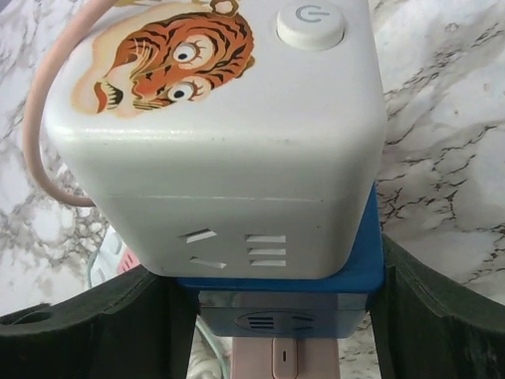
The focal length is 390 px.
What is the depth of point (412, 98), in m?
0.220
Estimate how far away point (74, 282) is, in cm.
42.9
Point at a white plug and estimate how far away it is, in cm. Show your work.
Location: (215, 115)
Edges: (46, 118), (385, 118)
Apparent size = 385 - 46 = 339 px
Actual size ≈ 5.7 cm
Distance from the camera = focal length × actual size / apparent size = 390 × 5.7 / 339 = 6.6 cm
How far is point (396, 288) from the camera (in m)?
0.104
